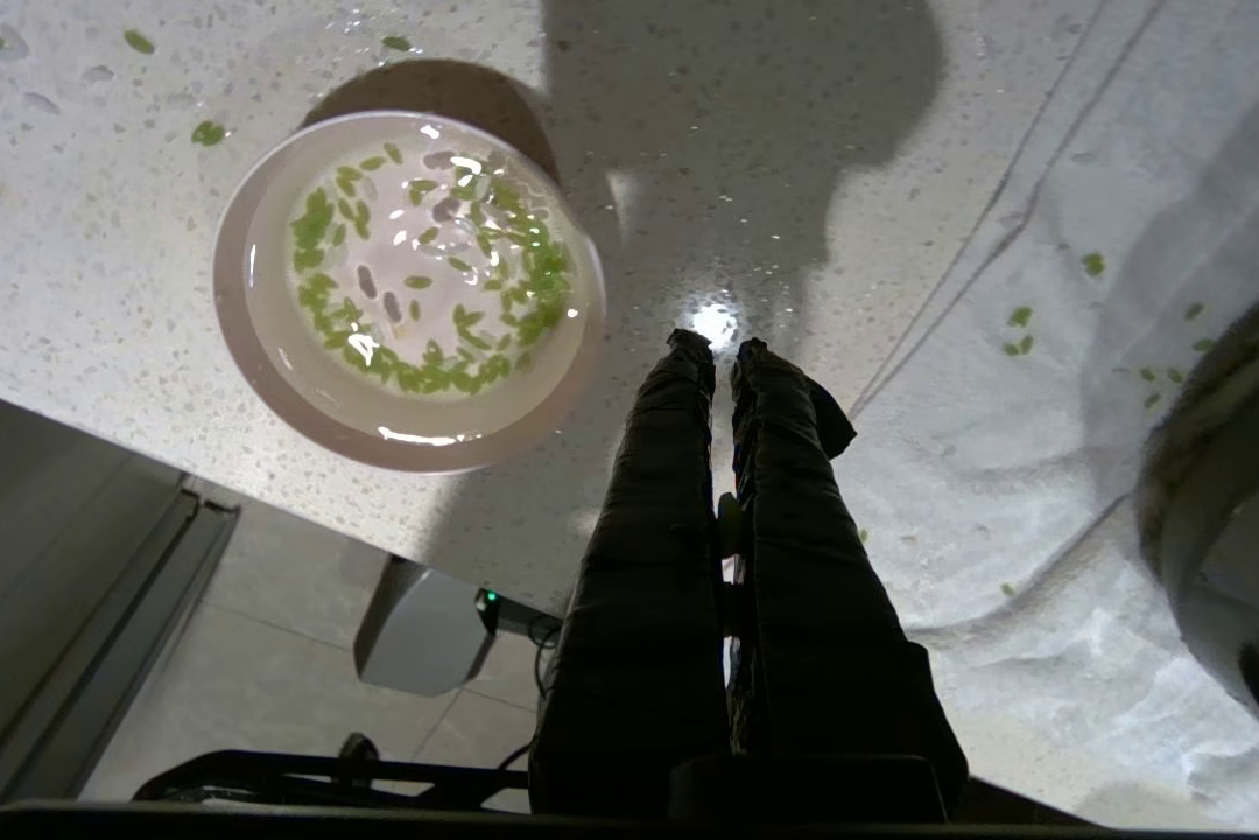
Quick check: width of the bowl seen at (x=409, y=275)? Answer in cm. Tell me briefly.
About 13.5 cm.
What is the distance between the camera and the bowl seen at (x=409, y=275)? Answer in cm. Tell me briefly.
Estimated at 27.8 cm.
